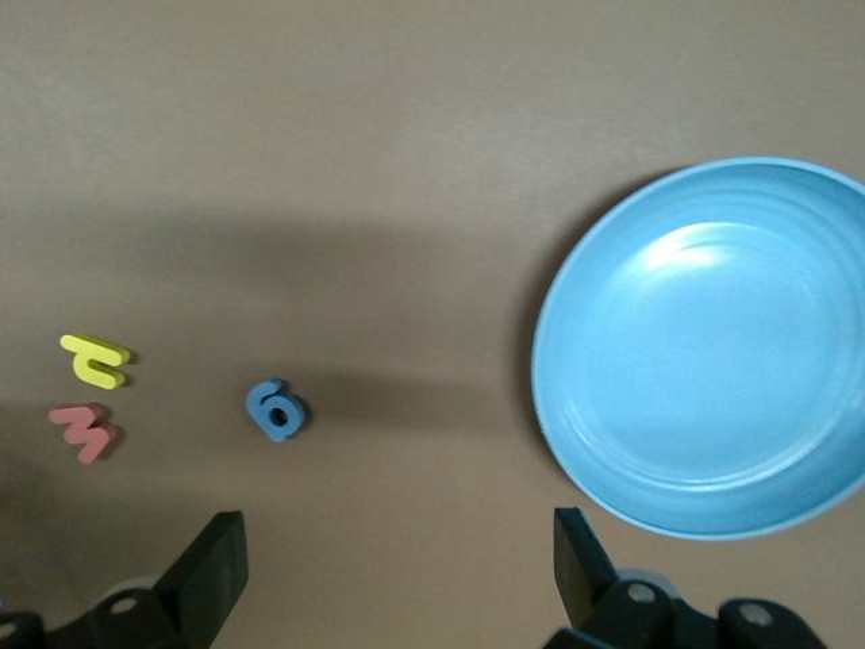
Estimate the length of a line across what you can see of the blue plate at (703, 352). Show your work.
Actual size ≈ 19.3 cm
Opposite edges: (698, 166), (698, 538)
Apparent size = 538 − 166 = 372 px
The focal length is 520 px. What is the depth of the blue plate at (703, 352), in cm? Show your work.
Distance from the camera = focal length × actual size / apparent size = 520 × 19.3 / 372 = 27.0 cm
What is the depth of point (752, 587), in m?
0.314
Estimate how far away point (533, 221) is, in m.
0.268
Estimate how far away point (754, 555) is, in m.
0.309
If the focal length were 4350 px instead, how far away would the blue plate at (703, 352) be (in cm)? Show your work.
Distance from the camera = focal length × actual size / apparent size = 4350 × 19.3 / 372 = 225.7 cm
